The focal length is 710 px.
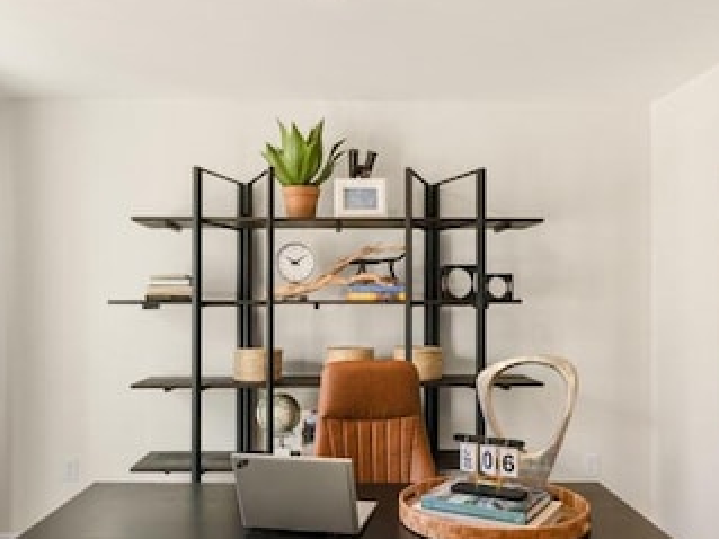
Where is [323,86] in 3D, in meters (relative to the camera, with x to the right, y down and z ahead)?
(-0.18, -0.88, 3.55)

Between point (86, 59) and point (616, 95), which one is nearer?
point (86, 59)

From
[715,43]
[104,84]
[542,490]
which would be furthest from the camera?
[104,84]

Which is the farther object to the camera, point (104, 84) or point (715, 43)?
point (104, 84)

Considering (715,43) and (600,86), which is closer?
(715,43)

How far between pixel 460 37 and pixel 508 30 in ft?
0.61

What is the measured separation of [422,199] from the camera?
3.79 meters

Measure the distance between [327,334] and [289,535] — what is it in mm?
2062

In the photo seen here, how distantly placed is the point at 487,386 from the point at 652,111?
8.49 feet

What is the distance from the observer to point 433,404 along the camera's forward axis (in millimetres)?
3527

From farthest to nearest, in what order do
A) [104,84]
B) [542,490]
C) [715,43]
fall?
1. [104,84]
2. [715,43]
3. [542,490]

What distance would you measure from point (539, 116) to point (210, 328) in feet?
6.80

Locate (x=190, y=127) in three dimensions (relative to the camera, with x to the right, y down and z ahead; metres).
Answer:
(-0.89, -0.74, 3.79)

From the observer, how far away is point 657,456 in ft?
12.2

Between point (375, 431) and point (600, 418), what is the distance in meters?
1.75

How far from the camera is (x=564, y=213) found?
3.83 metres

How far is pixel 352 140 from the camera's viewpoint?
380 cm

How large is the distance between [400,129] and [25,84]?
1.87 m

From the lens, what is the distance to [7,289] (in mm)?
3727

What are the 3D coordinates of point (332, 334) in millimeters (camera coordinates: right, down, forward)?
(-143, 350, 3723)

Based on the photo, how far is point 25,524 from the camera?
368 centimetres

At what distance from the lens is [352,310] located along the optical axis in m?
3.74

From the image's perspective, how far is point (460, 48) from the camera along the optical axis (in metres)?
3.02
